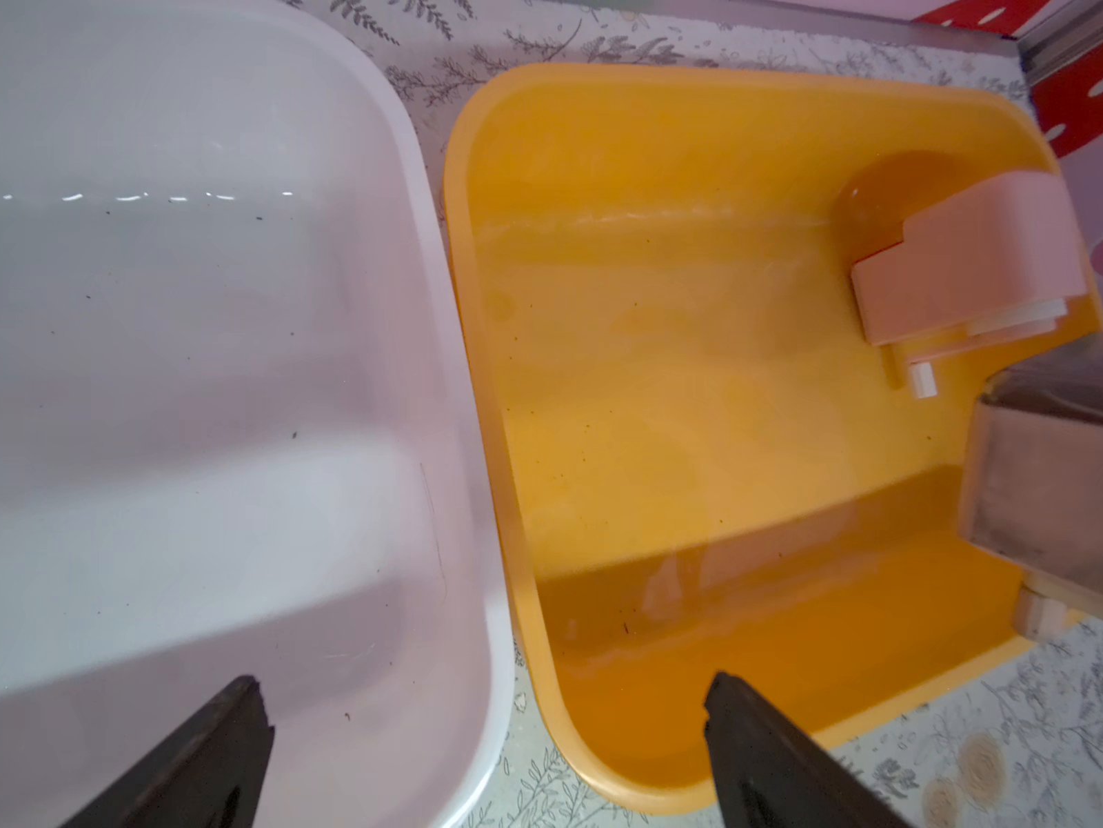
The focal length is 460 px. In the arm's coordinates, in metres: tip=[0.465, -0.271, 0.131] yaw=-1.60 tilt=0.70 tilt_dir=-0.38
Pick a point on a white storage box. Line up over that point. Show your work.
White storage box: at (422, 215)
Where the gripper would land: (425, 599)
Gap right in the picture: about -0.014 m
Gap up in the picture: about 0.122 m
Picture right, in the arm's axes = (cos(yaw), sin(yaw)) = (cos(-1.60), sin(-1.60)) = (-0.029, -1.000)
Picture up, in the arm's axes = (-sin(yaw), cos(yaw)) = (1.000, -0.029)
Move = gap right * picture right + gap up * picture up = -0.014 * (-0.029, -1.000) + 0.122 * (1.000, -0.029) = (0.122, 0.010) m
Goal = tip + move = (0.465, -0.271) + (0.122, 0.010) = (0.587, -0.261) m
Distance to move = sqrt(0.122^2 + 0.010^2) = 0.122 m
Lined up to begin with (within 0.02 m)? 0.122 >= 0.02, so no
